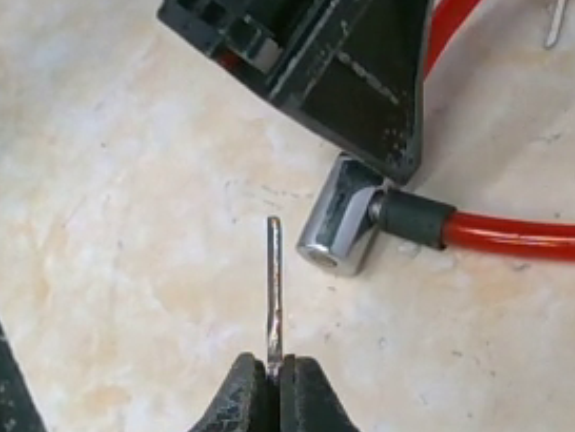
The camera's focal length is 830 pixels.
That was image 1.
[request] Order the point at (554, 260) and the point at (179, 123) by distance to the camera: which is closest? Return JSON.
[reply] {"value": "point at (554, 260)"}
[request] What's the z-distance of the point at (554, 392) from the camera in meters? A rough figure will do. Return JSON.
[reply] {"value_m": 0.26}
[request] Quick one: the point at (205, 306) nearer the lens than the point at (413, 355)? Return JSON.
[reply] {"value": false}
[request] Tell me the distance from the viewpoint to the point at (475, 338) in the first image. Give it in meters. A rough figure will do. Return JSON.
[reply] {"value_m": 0.28}
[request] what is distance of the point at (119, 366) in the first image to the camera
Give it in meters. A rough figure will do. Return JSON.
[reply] {"value_m": 0.35}
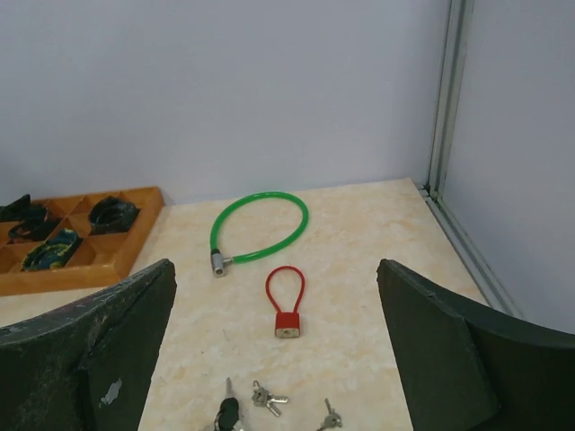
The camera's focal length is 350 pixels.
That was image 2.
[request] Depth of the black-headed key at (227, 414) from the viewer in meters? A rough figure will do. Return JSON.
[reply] {"value_m": 0.39}
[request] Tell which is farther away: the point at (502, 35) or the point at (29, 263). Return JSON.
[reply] {"value": "point at (29, 263)"}
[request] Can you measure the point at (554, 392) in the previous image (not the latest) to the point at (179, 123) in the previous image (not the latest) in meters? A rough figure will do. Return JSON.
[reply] {"value_m": 0.23}
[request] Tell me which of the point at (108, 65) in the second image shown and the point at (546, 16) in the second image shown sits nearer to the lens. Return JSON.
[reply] {"value": "point at (546, 16) in the second image shown"}
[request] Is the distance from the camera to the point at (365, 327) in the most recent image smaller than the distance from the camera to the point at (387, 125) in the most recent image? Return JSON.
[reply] {"value": true}
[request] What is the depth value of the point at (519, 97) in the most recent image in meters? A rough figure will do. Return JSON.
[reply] {"value_m": 0.46}
